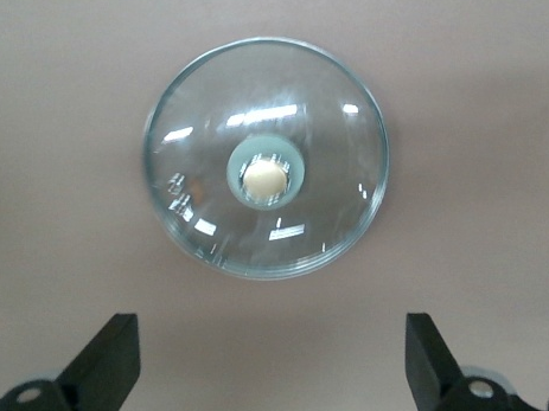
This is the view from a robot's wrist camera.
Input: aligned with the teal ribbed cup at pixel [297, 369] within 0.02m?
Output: teal ribbed cup not found
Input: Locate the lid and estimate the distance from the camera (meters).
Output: [267, 159], 0.434m
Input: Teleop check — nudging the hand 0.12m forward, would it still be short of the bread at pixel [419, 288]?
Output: not in the image
